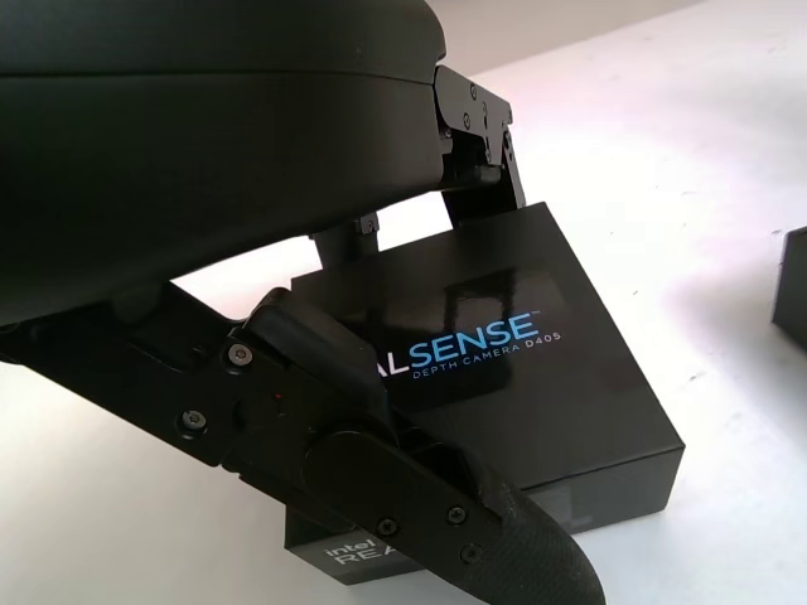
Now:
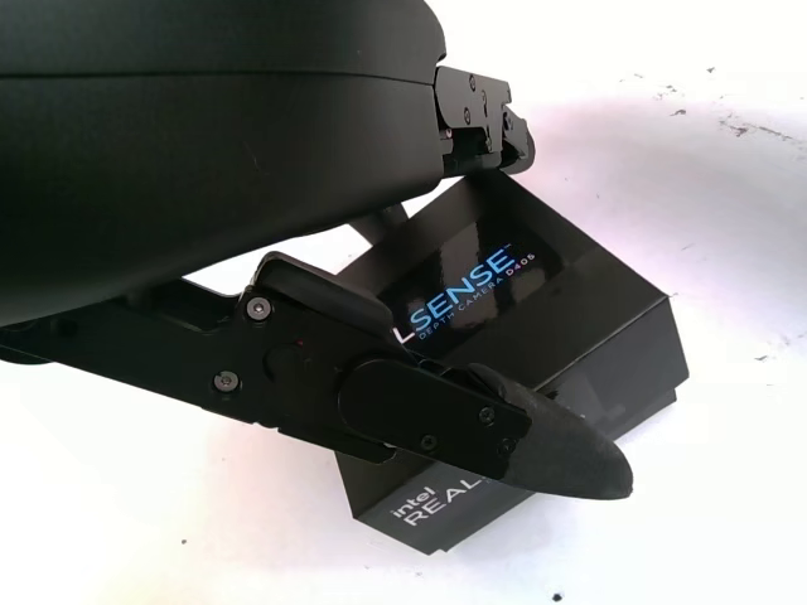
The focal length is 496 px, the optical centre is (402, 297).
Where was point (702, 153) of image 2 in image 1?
out of view
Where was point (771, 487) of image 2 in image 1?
out of view
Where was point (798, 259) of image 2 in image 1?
out of view
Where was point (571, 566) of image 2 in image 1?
out of view
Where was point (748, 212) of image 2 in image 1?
out of view
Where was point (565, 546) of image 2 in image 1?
out of view
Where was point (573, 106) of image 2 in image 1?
out of view
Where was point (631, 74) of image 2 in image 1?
out of view
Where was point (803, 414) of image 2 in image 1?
out of view
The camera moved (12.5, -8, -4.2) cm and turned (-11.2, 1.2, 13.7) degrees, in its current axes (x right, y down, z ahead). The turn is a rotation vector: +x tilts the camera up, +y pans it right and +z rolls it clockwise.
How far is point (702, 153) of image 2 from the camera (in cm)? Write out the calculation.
In image 1: out of view, so can't triangulate
Depth ≈ 20.7 cm
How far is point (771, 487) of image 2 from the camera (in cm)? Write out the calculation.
In image 1: out of view, so can't triangulate
Depth ≈ 14.3 cm
